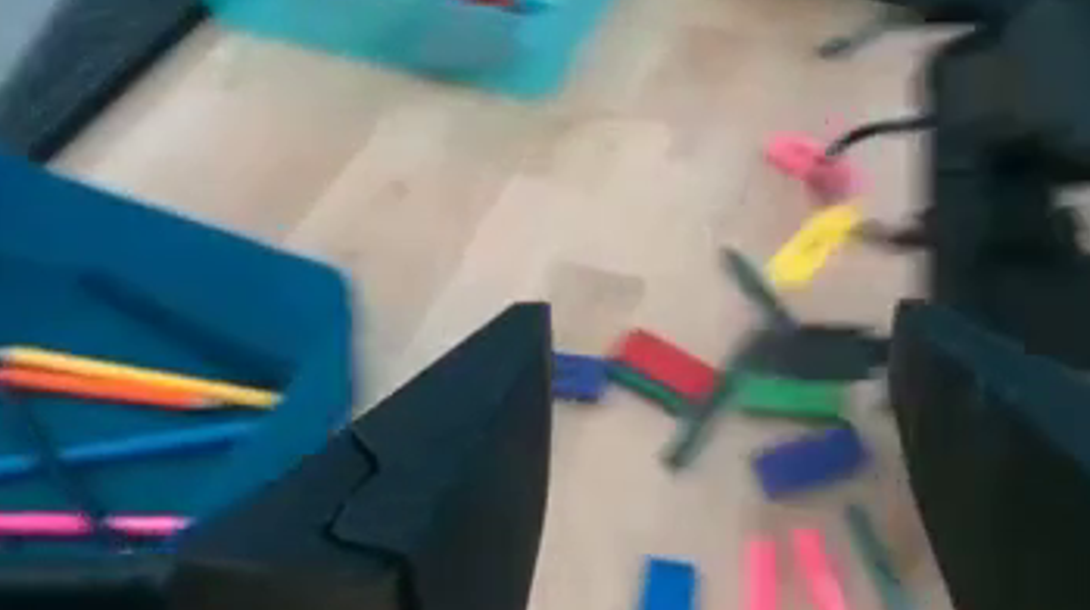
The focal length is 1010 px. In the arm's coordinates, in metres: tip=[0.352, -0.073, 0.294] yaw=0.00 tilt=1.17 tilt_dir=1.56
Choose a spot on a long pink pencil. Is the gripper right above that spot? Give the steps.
Long pink pencil: pixel (808, 552)
Spot straight below the gripper: below the image
Offset right in the image ≈ 0.071 m
Offset up in the image ≈ 0.129 m
Image right, in the arm's axes = (cos(yaw), sin(yaw)) = (cos(0.00), sin(0.00)) = (1.000, 0.000)
Image up, in the arm's axes = (-sin(yaw), cos(yaw)) = (0.000, 1.000)
Move = offset right × image right + offset up × image up = 0.071 × (1.000, 0.000) + 0.129 × (0.000, 1.000) = (0.071, 0.129) m
Target = tip + move = (0.352, -0.073) + (0.071, 0.129) = (0.423, 0.056) m
Length of the move = √(0.071² + 0.129²) = 0.147 m
Lined up (within 0.02 m)? 0.147 ≥ 0.02, so no
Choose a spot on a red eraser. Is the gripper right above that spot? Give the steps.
Red eraser: pixel (643, 350)
Spot straight below the gripper: below the image
Offset right in the image ≈ 0.004 m
Offset up in the image ≈ 0.226 m
Image right, in the arm's axes = (cos(yaw), sin(yaw)) = (cos(0.00), sin(0.00)) = (1.000, 0.000)
Image up, in the arm's axes = (-sin(yaw), cos(yaw)) = (0.000, 1.000)
Move = offset right × image right + offset up × image up = 0.004 × (1.000, 0.000) + 0.226 × (0.000, 1.000) = (0.004, 0.226) m
Target = tip + move = (0.352, -0.073) + (0.004, 0.226) = (0.356, 0.153) m
Length of the move = √(0.004² + 0.226²) = 0.226 m
Lined up (within 0.02 m)? 0.226 ≥ 0.02, so no
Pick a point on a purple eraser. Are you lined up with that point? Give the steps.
Purple eraser: pixel (580, 375)
Spot straight below the gripper: below the image
Offset right in the image ≈ -0.025 m
Offset up in the image ≈ 0.211 m
Image right, in the arm's axes = (cos(yaw), sin(yaw)) = (cos(0.00), sin(0.00)) = (1.000, 0.000)
Image up, in the arm's axes = (-sin(yaw), cos(yaw)) = (0.000, 1.000)
Move = offset right × image right + offset up × image up = -0.025 × (1.000, 0.000) + 0.211 × (0.000, 1.000) = (-0.025, 0.211) m
Target = tip + move = (0.352, -0.073) + (-0.025, 0.211) = (0.327, 0.138) m
Length of the move = √((-0.025)² + 0.211²) = 0.212 m
Lined up (within 0.02 m)? 0.212 ≥ 0.02, so no
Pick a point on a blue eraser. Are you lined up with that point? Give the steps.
Blue eraser: pixel (817, 459)
Spot straight below the gripper: below the image
Offset right in the image ≈ 0.079 m
Offset up in the image ≈ 0.169 m
Image right, in the arm's axes = (cos(yaw), sin(yaw)) = (cos(0.00), sin(0.00)) = (1.000, 0.000)
Image up, in the arm's axes = (-sin(yaw), cos(yaw)) = (0.000, 1.000)
Move = offset right × image right + offset up × image up = 0.079 × (1.000, 0.000) + 0.169 × (0.000, 1.000) = (0.079, 0.169) m
Target = tip + move = (0.352, -0.073) + (0.079, 0.169) = (0.431, 0.096) m
Length of the move = √(0.079² + 0.169²) = 0.187 m
Lined up (within 0.02 m)? 0.187 ≥ 0.02, so no
